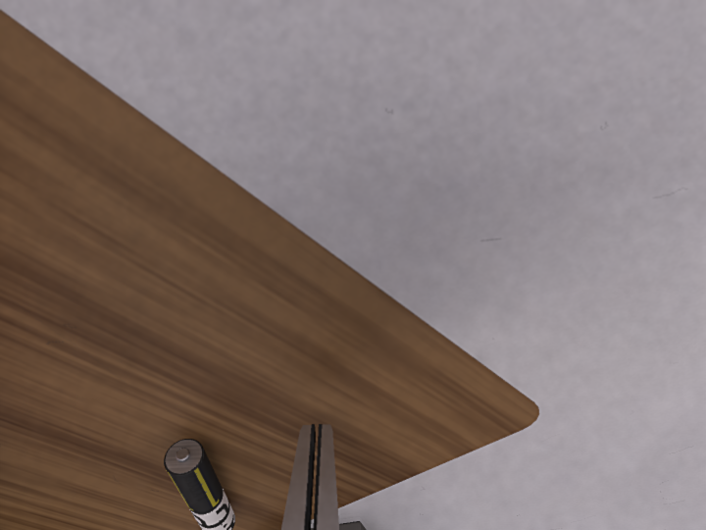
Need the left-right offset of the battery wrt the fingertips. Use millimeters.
left by 33
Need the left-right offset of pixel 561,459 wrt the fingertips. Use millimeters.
right by 70
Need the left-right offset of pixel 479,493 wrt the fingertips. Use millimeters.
right by 49
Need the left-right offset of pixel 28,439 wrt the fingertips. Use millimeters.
left by 78
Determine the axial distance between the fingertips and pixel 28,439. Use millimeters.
9
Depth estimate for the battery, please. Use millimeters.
150
